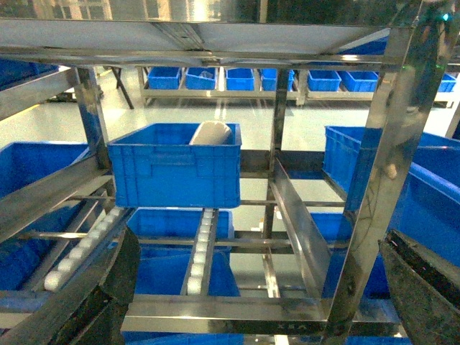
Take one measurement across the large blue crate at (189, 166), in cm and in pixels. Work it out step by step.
Actual size ~ 30.6 cm
Edge pixels: (113, 166), (239, 166)
Size in the image = 239 - 113 = 126 px
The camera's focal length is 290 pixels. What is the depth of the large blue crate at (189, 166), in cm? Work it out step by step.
Distance = focal length * actual size / size in the image = 290 * 30.6 / 126 = 70.4 cm
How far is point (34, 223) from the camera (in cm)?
79.7
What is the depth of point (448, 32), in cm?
22.8
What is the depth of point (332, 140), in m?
1.013
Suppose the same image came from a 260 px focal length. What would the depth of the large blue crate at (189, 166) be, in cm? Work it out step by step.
Distance = focal length * actual size / size in the image = 260 * 30.6 / 126 = 63.1 cm
